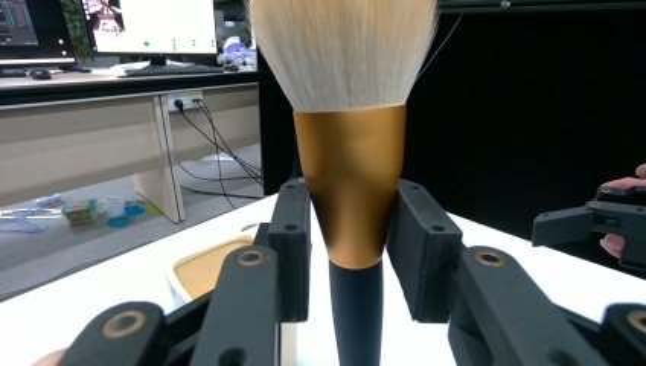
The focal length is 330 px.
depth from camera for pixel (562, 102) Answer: 2.9 ft
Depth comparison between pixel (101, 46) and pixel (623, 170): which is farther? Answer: pixel (101, 46)
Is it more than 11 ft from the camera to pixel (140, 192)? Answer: no
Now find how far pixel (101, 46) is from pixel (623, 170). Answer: 6.8 ft
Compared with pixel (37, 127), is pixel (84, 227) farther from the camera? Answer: yes
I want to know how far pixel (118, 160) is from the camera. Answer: 4.8 ft
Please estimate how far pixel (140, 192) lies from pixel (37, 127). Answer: 2.7 ft
